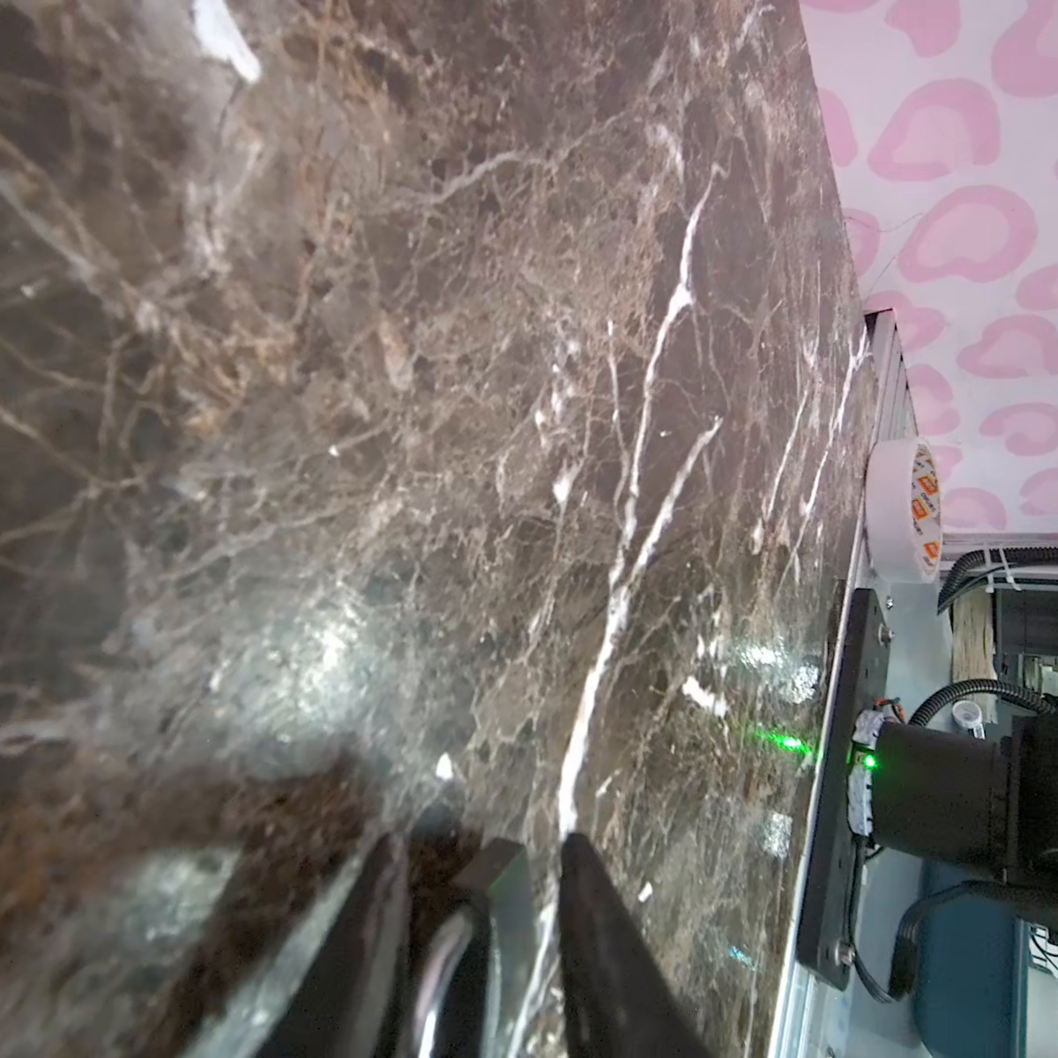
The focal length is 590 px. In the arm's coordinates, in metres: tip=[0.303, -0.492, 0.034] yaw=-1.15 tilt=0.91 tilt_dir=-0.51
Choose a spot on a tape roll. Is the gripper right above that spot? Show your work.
Tape roll: at (905, 526)
Where the gripper would land: (392, 828)
Offset right in the image ≈ 0.387 m
Offset up in the image ≈ 0.057 m
Image right, in the arm's axes = (cos(yaw), sin(yaw)) = (cos(-1.15), sin(-1.15)) = (0.408, -0.913)
Image up, in the arm's axes = (-sin(yaw), cos(yaw)) = (0.913, 0.408)
Move = offset right × image right + offset up × image up = 0.387 × (0.408, -0.913) + 0.057 × (0.913, 0.408) = (0.210, -0.330) m
New position = tip + move = (0.303, -0.492) + (0.210, -0.330) = (0.513, -0.822) m
Length of the move = √(0.210² + (-0.330)²) = 0.391 m
Lined up (within 0.02 m)? 0.391 ≥ 0.02, so no
